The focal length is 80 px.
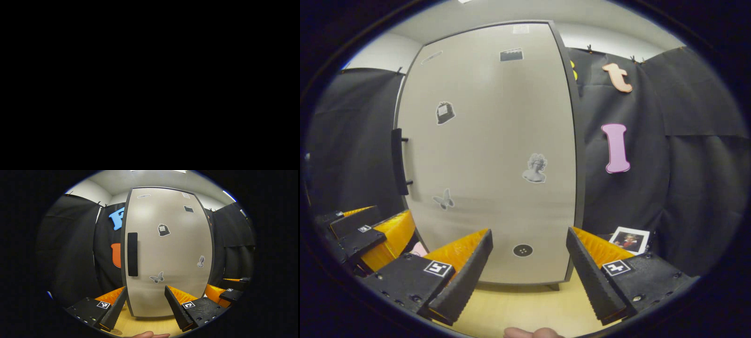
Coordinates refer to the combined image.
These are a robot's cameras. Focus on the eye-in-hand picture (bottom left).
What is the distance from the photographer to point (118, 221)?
717 millimetres

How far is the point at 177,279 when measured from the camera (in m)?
0.216

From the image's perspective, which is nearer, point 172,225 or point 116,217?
point 172,225

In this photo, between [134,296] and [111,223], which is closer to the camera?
[134,296]

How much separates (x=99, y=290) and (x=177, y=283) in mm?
941

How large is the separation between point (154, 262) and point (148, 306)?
215mm

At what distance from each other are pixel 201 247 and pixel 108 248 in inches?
31.11

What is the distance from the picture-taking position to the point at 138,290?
0.749 feet

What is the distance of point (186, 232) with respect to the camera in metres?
0.206

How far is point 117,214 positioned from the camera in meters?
0.715

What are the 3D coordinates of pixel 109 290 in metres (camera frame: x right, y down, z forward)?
(-0.485, 0.487, 0.718)

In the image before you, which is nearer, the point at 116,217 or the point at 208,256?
the point at 208,256

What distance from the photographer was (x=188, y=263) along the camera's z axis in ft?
0.692

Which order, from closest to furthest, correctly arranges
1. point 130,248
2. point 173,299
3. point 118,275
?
point 173,299 < point 130,248 < point 118,275

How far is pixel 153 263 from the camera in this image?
8.56 inches

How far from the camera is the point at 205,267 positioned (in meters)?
0.207

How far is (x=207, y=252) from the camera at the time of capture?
204 mm

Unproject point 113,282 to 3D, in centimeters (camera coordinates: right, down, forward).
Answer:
(-38.4, 34.3, 70.2)

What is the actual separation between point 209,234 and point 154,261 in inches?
9.41

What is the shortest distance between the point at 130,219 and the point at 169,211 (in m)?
0.135

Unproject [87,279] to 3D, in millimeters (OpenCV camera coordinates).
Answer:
(-686, 301, 576)

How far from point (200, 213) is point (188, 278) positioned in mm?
285

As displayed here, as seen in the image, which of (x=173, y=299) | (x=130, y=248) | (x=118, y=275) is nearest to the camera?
(x=173, y=299)
